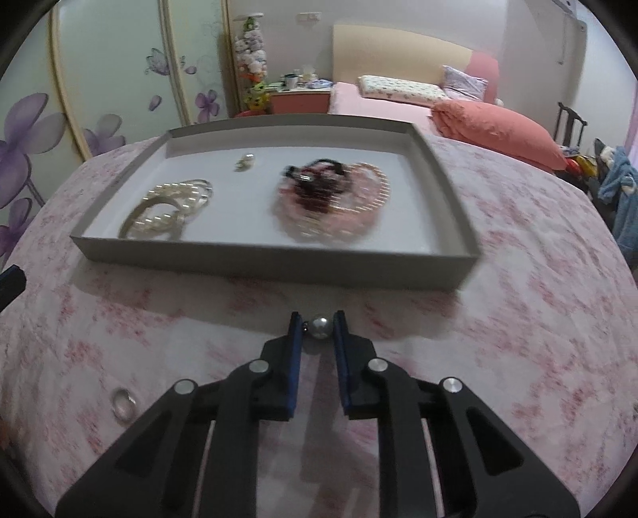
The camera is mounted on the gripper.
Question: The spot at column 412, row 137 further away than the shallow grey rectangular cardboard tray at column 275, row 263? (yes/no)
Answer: Yes

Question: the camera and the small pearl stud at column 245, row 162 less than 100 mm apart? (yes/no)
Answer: No

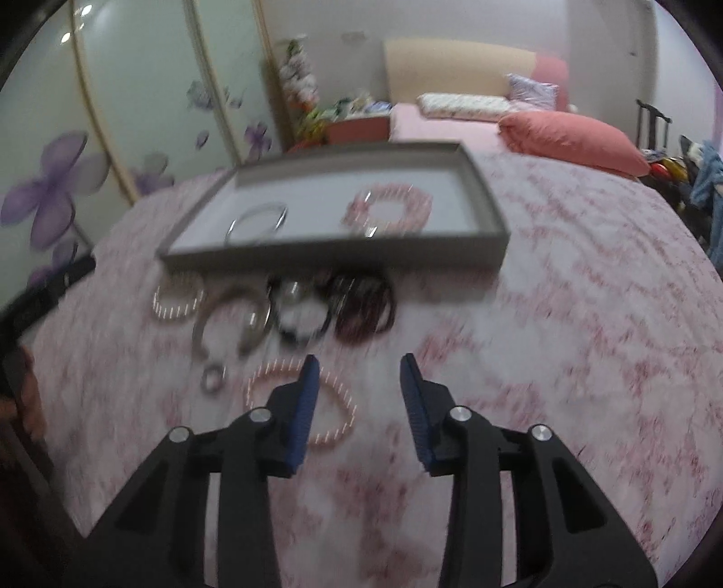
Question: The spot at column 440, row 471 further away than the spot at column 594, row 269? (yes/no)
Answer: No

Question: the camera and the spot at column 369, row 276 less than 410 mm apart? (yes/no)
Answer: Yes

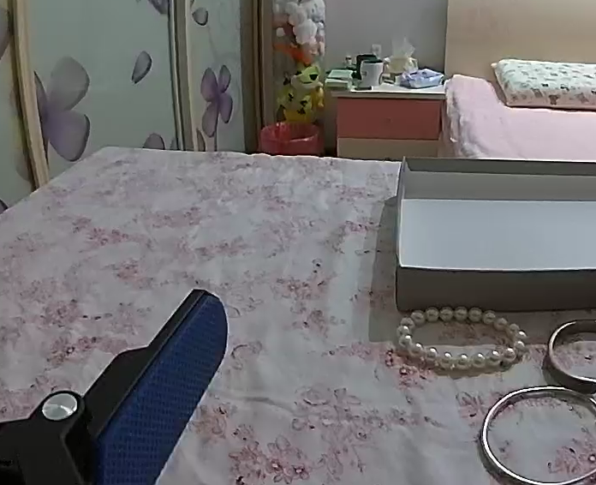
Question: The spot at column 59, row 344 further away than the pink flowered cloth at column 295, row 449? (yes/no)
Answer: Yes

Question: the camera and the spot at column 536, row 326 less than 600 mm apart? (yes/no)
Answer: Yes

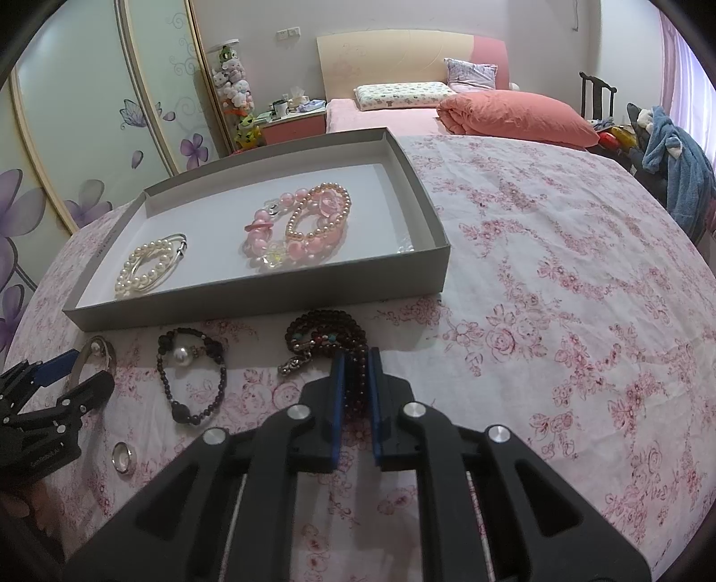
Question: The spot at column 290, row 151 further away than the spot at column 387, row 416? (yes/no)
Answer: Yes

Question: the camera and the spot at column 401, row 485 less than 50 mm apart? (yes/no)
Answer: No

